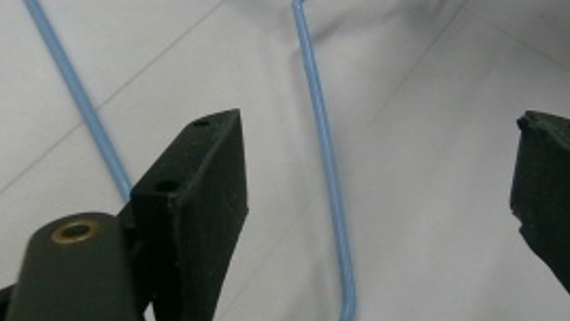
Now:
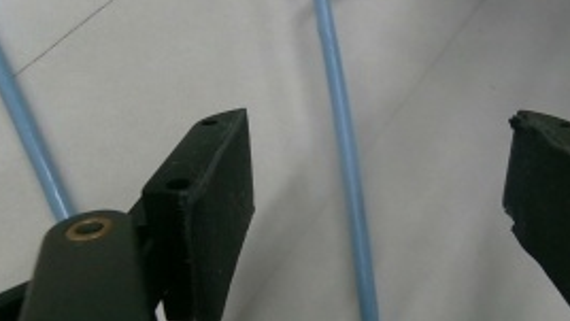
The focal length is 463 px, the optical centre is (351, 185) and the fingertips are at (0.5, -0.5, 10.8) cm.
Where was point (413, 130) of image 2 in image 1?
[381, 140]
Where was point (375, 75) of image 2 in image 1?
[350, 99]
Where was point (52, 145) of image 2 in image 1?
[123, 161]
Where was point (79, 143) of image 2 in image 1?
[140, 158]
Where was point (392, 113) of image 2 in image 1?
[364, 128]
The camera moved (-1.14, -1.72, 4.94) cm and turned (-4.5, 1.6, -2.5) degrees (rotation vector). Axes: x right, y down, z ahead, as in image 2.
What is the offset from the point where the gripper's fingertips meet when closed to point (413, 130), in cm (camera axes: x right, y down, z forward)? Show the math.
Match in image 1: (381, 140)
Lens distortion: small
Without the rotation = (381, 140) rotated by (4.5, -1.6, 2.5) degrees = (371, 104)
Shift in x = 371 − 413 = -42 px
Pixels from centre = 371 − 351 = 20 px
Depth = (focal length × move right − pixels from centre × move ahead) / shift = (463 × (-1.14) − 20 × 4.94) / (-42) = (-527.82 − 98.8) / (-42) = -626.62 / (-42) = 14.9 cm
Right of the camera = (x − centre x) × depth / focal length = (413 − 351) × 14.9 / 463 = 2.0 cm
Down from the camera = (y − centre y) × depth / focal length = (130 − 185) × 14.9 / 463 = -1.8 cm
Offset = (right, down, depth) − fingertips = (2.0, -1.8, 14.9) − (0.5, -0.5, 10.8) = (1.5, -1.3, 4.1) cm
Between the fingers? no
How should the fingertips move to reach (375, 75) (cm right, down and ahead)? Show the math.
Match in image 1: (350, 99)
Lens distortion: small
Without the rotation = (350, 99) rotated by (4.5, -1.6, 2.5) degrees = (342, 60)
Shift in x = 342 − 375 = -33 px
Pixels from centre = 342 − 351 = -9 px
Depth = (focal length × move right − pixels from centre × move ahead) / shift = (463 × (-1.14) − (-9) × 4.94) / (-33) = (-527.82 − (-44.46)) / (-33) = -483.36 / (-33) = 14.6 cm
Right of the camera = (x − centre x) × depth / focal length = (375 − 351) × 14.6 / 463 = 0.8 cm
Down from the camera = (y − centre y) × depth / focal length = (75 − 185) × 14.6 / 463 = -3.5 cm
Offset = (right, down, depth) − fingertips = (0.8, -3.5, 14.6) − (0.5, -0.5, 10.8) = (0.3, -3.0, 3.8) cm
Between the fingers? no
